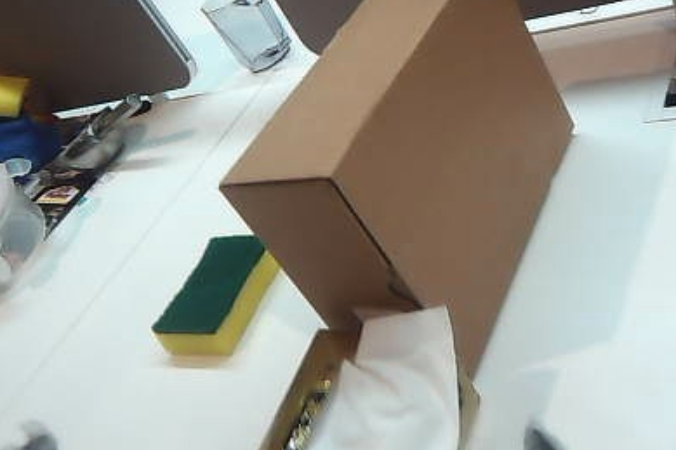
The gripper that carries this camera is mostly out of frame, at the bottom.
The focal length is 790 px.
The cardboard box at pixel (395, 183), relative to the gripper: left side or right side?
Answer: right
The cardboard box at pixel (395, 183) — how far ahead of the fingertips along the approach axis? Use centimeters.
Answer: 29.5
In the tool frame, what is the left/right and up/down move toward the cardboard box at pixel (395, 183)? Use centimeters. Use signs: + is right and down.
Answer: 1.8, 17.2
